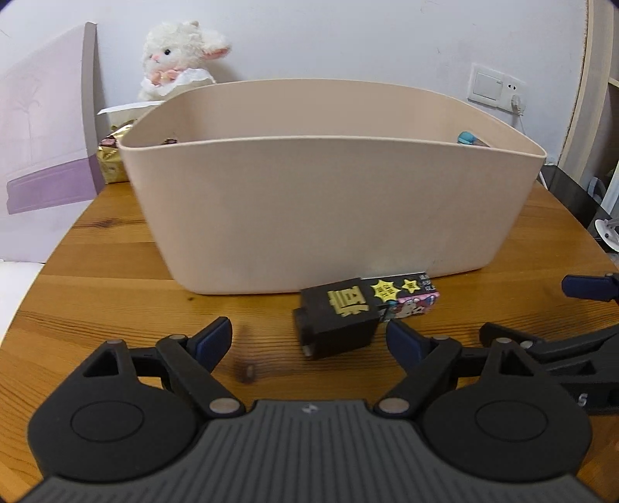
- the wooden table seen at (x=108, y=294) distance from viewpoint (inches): 7.7
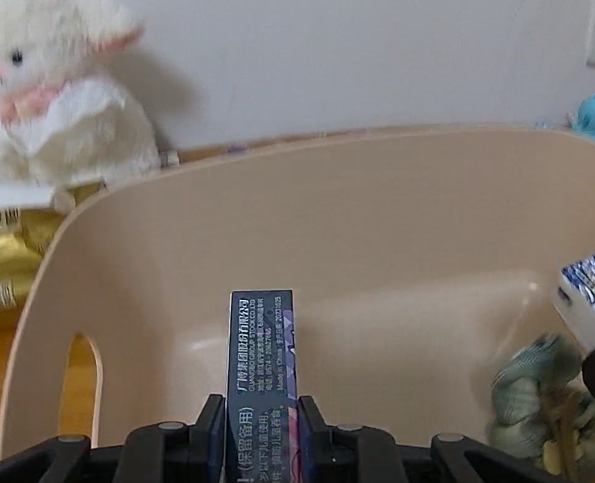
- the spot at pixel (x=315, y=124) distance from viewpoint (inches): 19.3
